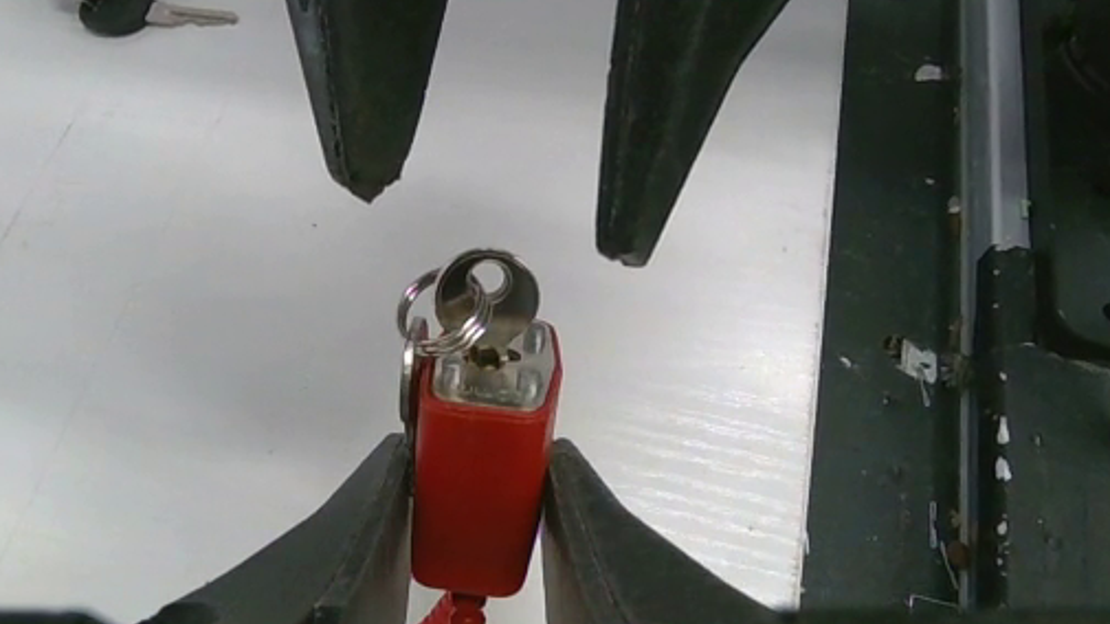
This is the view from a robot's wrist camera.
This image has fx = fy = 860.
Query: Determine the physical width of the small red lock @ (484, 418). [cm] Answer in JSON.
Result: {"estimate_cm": 1.8}
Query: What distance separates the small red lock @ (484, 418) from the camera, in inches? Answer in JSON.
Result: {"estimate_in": 4.4}
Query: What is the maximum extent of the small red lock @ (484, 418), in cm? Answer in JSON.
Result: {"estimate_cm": 3.4}
